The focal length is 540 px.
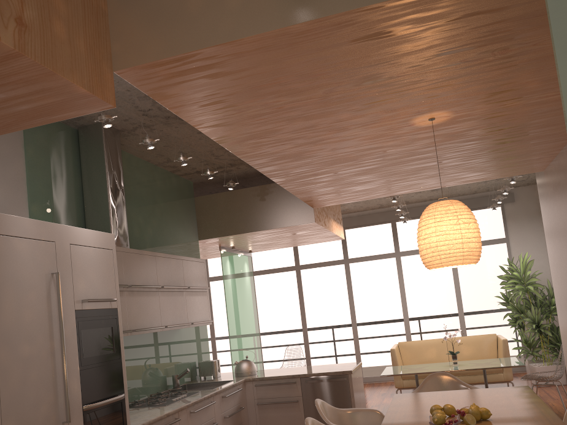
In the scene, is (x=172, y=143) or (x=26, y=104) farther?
(x=172, y=143)

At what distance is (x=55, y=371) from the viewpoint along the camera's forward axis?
306 cm

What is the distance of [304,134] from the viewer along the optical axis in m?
3.83

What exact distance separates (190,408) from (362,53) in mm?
3283

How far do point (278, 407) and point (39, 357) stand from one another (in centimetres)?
331

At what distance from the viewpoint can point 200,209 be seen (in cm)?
708

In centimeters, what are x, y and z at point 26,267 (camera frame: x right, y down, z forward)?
(-144, 30, 300)

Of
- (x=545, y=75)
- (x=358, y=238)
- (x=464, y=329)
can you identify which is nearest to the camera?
(x=545, y=75)

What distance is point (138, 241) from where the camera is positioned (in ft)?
18.3

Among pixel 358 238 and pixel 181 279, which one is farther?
pixel 358 238

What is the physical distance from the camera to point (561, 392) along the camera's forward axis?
7.61 meters

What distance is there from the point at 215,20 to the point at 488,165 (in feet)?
12.4

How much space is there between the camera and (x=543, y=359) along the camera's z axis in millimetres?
9074

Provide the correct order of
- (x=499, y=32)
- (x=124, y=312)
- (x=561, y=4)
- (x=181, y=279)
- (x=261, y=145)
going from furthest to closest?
(x=181, y=279)
(x=124, y=312)
(x=261, y=145)
(x=499, y=32)
(x=561, y=4)

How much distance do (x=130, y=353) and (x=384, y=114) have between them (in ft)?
10.6

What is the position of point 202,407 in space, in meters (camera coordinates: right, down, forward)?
(-0.72, 1.73, 4.67)

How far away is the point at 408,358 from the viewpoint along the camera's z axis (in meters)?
9.07

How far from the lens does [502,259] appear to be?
10.1 meters

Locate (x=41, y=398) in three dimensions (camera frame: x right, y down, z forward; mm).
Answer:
(-1342, 1031, 2909)

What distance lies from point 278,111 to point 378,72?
68 cm

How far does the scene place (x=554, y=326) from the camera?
28.0 feet

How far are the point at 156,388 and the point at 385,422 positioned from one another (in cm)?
284

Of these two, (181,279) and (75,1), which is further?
(181,279)
